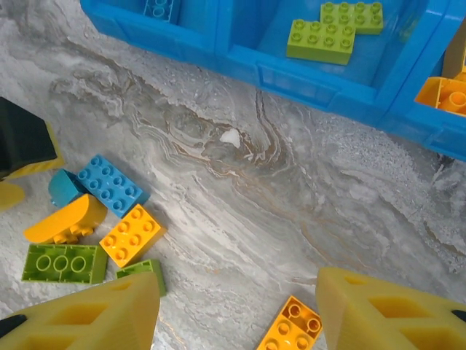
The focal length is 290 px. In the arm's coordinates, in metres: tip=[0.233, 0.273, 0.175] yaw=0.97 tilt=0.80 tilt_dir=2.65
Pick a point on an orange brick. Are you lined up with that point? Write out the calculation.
Orange brick: pixel (138, 231)
Spot straight below the gripper: (259, 280)
Offset right in the picture ≈ -0.101 m
Offset up in the picture ≈ 0.041 m
Picture right, in the arm's axes = (cos(yaw), sin(yaw)) = (cos(0.97), sin(0.97)) = (0.565, 0.825)
Picture up, in the arm's axes = (-sin(yaw), cos(yaw)) = (-0.825, 0.565)
Move = offset right * picture right + offset up * picture up = -0.101 * (0.565, 0.825) + 0.041 * (-0.825, 0.565) = (-0.091, -0.060) m
Goal = tip + move = (0.233, 0.273) + (-0.091, -0.060) = (0.142, 0.213) m
Length of the move = sqrt((-0.091)^2 + (-0.060)^2) = 0.109 m
Lined up (within 0.02 m)? 0.109 >= 0.02, so no
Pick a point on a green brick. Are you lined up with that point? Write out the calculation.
Green brick: pixel (51, 262)
Spot straight below the gripper: (259, 280)
Offset right in the picture ≈ -0.177 m
Offset up in the picture ≈ 0.017 m
Picture right, in the arm's axes = (cos(yaw), sin(yaw)) = (cos(0.97), sin(0.97)) = (0.565, 0.825)
Picture up, in the arm's axes = (-sin(yaw), cos(yaw)) = (-0.825, 0.565)
Move = offset right * picture right + offset up * picture up = -0.177 * (0.565, 0.825) + 0.017 * (-0.825, 0.565) = (-0.114, -0.136) m
Goal = tip + move = (0.233, 0.273) + (-0.114, -0.136) = (0.119, 0.137) m
Length of the move = sqrt((-0.114)^2 + (-0.136)^2) = 0.177 m
Lined up (within 0.02 m)? 0.177 >= 0.02, so no
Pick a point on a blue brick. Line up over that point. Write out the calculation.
Blue brick: pixel (100, 178)
Spot straight below the gripper: (259, 280)
Offset right in the picture ≈ -0.142 m
Offset up in the picture ≈ 0.093 m
Picture right, in the arm's axes = (cos(yaw), sin(yaw)) = (cos(0.97), sin(0.97)) = (0.565, 0.825)
Picture up, in the arm's axes = (-sin(yaw), cos(yaw)) = (-0.825, 0.565)
Move = offset right * picture right + offset up * picture up = -0.142 * (0.565, 0.825) + 0.093 * (-0.825, 0.565) = (-0.157, -0.065) m
Goal = tip + move = (0.233, 0.273) + (-0.157, -0.065) = (0.076, 0.208) m
Length of the move = sqrt((-0.157)^2 + (-0.065)^2) = 0.170 m
Lined up already (within 0.02 m)? 0.170 >= 0.02, so no
